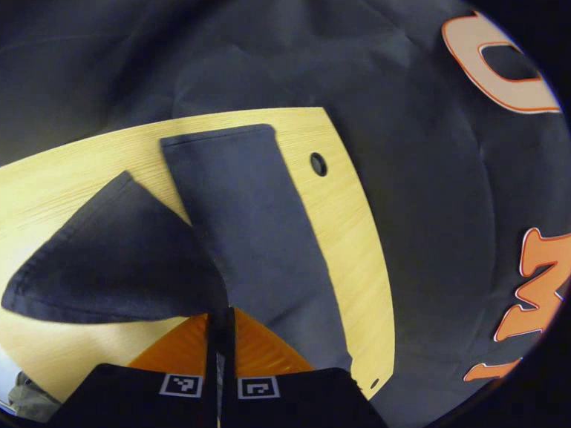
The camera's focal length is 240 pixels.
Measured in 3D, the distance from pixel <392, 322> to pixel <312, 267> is 0.489 metres.
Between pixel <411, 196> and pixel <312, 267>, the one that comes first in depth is pixel <312, 267>.
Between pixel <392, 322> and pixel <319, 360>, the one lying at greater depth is pixel <392, 322>.
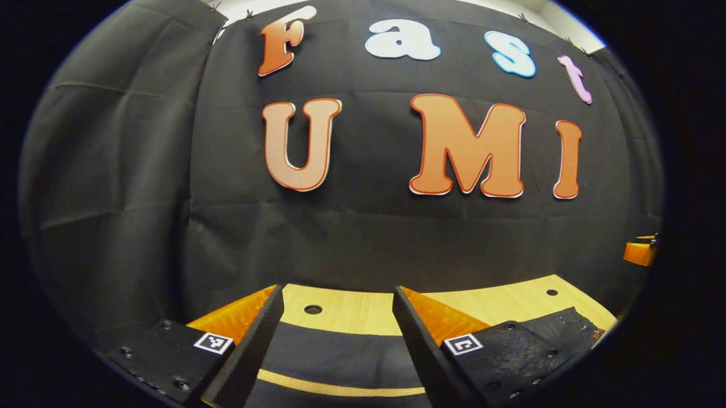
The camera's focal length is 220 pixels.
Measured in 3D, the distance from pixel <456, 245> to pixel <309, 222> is 0.474 metres.
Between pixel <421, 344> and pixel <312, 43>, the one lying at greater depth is pixel <312, 43>.
